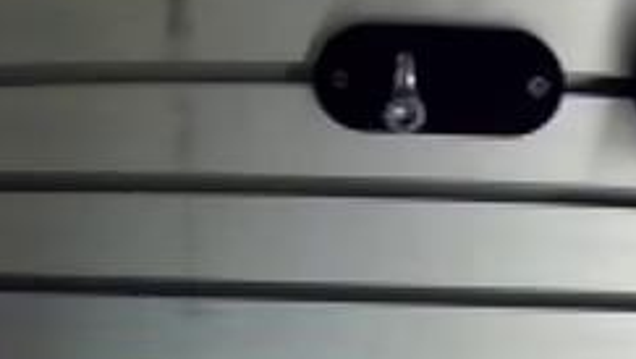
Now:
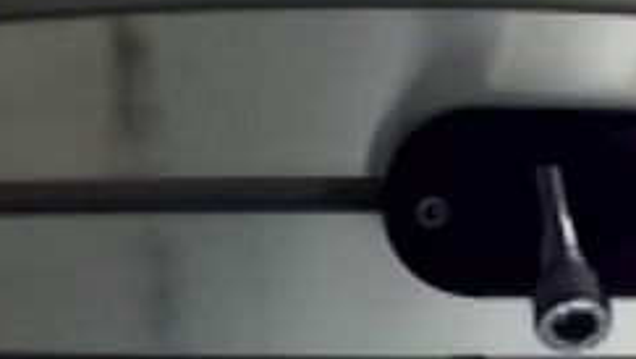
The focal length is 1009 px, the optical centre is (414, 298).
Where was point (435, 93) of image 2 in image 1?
[345, 16]
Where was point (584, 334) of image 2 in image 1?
[410, 119]
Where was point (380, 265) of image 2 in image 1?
[312, 116]
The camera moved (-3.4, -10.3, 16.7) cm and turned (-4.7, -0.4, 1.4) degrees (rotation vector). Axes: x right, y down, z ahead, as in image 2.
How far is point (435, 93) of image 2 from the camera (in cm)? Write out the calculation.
In image 1: (345, 16)
Lens distortion: too large to triangulate
Depth ≈ 22.9 cm
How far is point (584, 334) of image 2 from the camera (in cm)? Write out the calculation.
In image 1: (410, 119)
Lens distortion: small
Corrected for the turn = (410, 119) rotated by (4.7, 0.4, -1.4) degrees = (412, 32)
Shift in y = 32 - 334 = -302 px
Pixels from centre = 32 - 298 = -266 px
Depth = (focal length × move down - pixels from centre × move ahead) / shift = (1009 × (-10.3) - (-266) × 16.7) / (-302) = (-10392.7 - (-4442.2)) / (-302) = -5950.5 / (-302) = 19.7 cm
